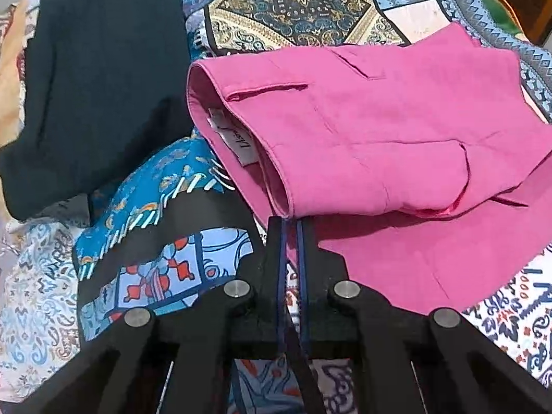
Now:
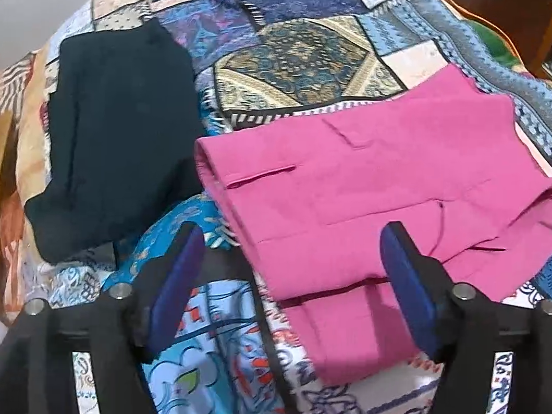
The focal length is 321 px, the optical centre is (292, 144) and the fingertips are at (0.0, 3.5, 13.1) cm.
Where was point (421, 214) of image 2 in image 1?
[444, 152]
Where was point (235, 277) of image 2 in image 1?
[231, 224]
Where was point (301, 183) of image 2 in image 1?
[315, 101]
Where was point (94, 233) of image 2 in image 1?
[67, 183]
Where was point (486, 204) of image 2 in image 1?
[509, 150]
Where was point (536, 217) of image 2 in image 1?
[550, 177]
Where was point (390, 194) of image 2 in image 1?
[411, 126]
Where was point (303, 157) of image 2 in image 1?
[315, 78]
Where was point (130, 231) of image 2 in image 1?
[106, 182]
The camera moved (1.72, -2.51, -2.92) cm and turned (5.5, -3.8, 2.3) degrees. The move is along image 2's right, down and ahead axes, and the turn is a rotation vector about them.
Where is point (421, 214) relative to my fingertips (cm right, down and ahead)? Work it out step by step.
In image 1: (444, 152)
Lens distortion: significant, but it mostly cancels in the depth
Corrected for the turn = (444, 152) rotated by (-5.5, 3.8, -2.3) degrees = (473, 177)
Parallax in x = 473 - 421 = 52 px
Pixels from centre = 473 - 292 = 181 px
Depth = (focal length * move right - pixels from centre * move ahead) / parallax = (321 * 1.72 - 181 * (-2.92)) / 52 = (552.12 - (-528.52)) / 52 = 1080.64 / 52 = 20.8 cm
Right of the camera: about 9.0 cm
Down from the camera: about 4.9 cm
Offset = (right, down, depth) - fingertips = (9.0, 4.9, 20.8) - (0.0, 3.5, 13.1) = (9.0, 1.4, 7.7) cm
Between the fingers? no
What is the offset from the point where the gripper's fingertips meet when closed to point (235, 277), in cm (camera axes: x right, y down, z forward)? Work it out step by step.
In image 1: (231, 224)
Lens distortion: too large to triangulate
Estimated depth: about 18.6 cm
Right of the camera: about -3.6 cm
Down from the camera: about 8.2 cm
Offset = (right, down, depth) - fingertips = (-3.6, 8.2, 18.6) - (0.0, 3.5, 13.1) = (-3.6, 4.7, 5.5) cm
Between the fingers? no
